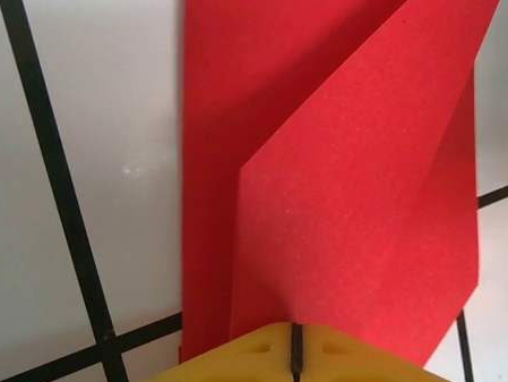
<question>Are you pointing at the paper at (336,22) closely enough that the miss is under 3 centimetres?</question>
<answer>Nope</answer>
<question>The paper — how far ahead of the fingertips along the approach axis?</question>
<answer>Looks like 4.8 centimetres.</answer>
